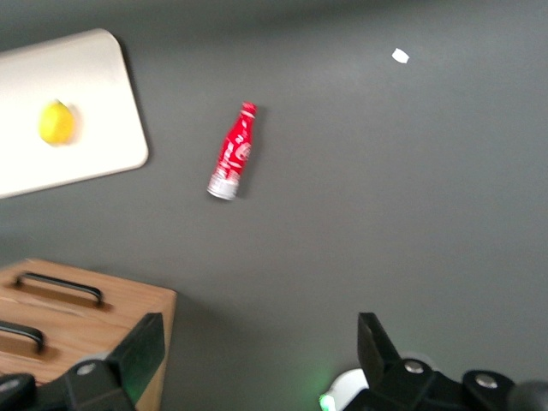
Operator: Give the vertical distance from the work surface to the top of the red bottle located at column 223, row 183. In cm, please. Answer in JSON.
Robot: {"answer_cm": 5.3}
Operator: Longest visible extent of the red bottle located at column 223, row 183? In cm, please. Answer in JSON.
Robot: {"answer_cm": 18.7}
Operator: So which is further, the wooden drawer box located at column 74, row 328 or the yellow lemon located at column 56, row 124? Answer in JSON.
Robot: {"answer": "yellow lemon"}
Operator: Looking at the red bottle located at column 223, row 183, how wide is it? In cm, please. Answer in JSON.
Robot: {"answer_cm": 5.2}
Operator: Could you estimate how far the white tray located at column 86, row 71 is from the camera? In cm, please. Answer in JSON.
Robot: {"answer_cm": 65.4}
